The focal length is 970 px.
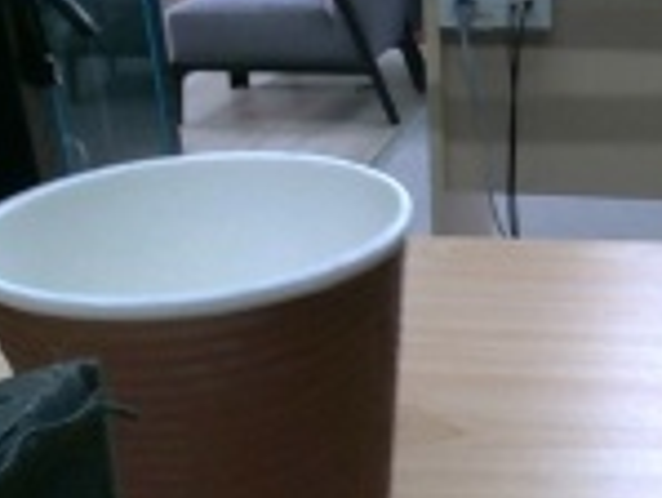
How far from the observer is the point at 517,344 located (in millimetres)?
376

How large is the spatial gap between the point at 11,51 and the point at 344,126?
6.149 feet

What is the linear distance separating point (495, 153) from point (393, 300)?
1.369m

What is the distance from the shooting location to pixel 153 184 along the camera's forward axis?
0.240 m

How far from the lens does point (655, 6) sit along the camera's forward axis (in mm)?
1394

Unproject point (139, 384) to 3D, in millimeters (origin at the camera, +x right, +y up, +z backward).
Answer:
(-32, -24, -174)

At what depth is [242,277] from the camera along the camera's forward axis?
243 millimetres

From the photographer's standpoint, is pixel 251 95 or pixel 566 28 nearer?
pixel 566 28

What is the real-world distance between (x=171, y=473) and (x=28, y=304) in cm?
3.9

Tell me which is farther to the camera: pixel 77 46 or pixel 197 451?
pixel 77 46

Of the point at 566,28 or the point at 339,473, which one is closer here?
the point at 339,473

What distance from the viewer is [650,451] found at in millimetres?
297

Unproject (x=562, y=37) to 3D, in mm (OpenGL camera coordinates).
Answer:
(350, 318, -1449)

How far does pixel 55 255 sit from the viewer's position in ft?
0.730

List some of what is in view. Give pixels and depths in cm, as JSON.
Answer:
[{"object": "paper cup", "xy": [202, 433], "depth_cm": 17.8}]

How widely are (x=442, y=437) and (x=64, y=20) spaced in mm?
1580

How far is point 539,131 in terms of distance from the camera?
150.9 centimetres

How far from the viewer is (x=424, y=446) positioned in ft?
1.031
